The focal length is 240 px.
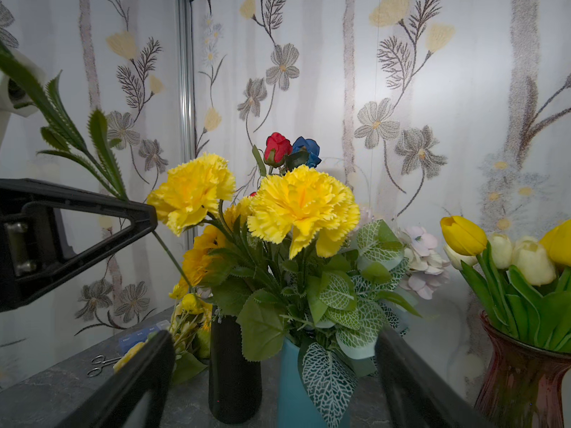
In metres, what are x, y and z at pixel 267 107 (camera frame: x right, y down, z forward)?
(-0.053, -0.283, 0.680)

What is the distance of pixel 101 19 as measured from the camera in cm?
58.5

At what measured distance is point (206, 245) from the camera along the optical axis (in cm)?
26.0

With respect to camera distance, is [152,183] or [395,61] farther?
[152,183]

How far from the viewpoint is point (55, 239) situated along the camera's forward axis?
0.435 feet

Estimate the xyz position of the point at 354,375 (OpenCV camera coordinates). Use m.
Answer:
(0.062, 0.138, 0.230)

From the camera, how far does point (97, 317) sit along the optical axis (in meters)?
0.634

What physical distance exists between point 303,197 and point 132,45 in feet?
2.564

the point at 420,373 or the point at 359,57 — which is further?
the point at 359,57

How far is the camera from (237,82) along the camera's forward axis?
720 millimetres

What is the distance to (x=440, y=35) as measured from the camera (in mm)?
481

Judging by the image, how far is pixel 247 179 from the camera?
2.415 feet

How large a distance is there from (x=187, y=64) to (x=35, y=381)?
0.874 metres

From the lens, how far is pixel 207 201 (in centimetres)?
18.6

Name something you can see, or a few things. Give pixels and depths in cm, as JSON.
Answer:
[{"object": "blue vase", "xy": [293, 393], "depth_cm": 28.3}, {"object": "black vase", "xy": [234, 370], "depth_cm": 39.4}]

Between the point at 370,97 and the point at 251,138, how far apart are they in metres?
0.336

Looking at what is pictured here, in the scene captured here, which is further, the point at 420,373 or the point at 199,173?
the point at 199,173

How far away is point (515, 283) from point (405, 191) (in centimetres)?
27.1
